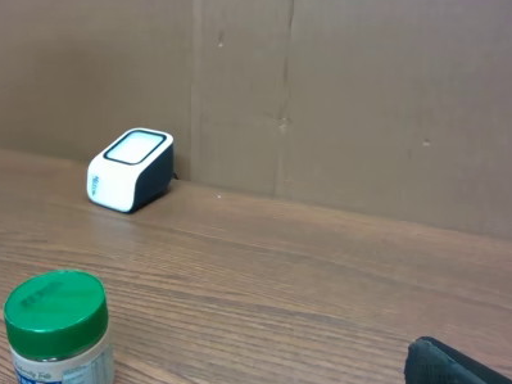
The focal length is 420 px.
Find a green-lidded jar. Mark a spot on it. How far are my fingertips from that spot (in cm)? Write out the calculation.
Where the fingertips would meet: pixel (207, 356), depth ~ 9.5 cm
Green-lidded jar: pixel (55, 314), depth ~ 26.4 cm
Forward = object depth - fingertip depth = 26.4 - 9.5 = 16.9 cm
Right of the fingertips ~ -9.7 cm
Down from the fingertips ~ 3.5 cm
Total distance = sqrt(forward**2 + right**2 + down**2) = sqrt(16.9**2 + (-9.7)**2 + 3.5**2) = 19.8 cm
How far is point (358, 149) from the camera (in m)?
0.576
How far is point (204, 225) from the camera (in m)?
0.559
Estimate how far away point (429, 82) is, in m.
0.512
